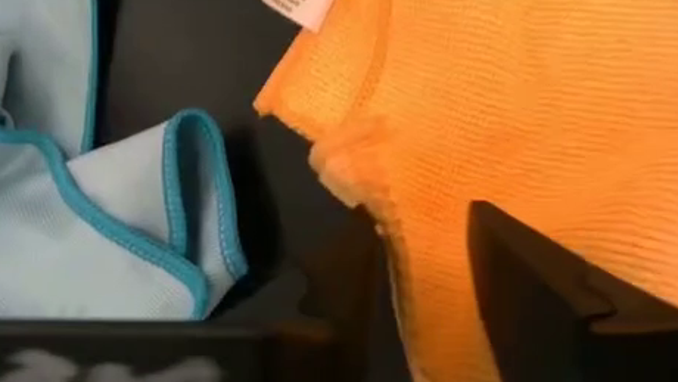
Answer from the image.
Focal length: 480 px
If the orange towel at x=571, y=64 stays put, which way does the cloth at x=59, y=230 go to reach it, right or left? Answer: Right
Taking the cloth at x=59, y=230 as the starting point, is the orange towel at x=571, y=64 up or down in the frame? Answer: Up
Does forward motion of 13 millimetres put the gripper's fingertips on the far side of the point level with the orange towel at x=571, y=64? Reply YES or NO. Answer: NO
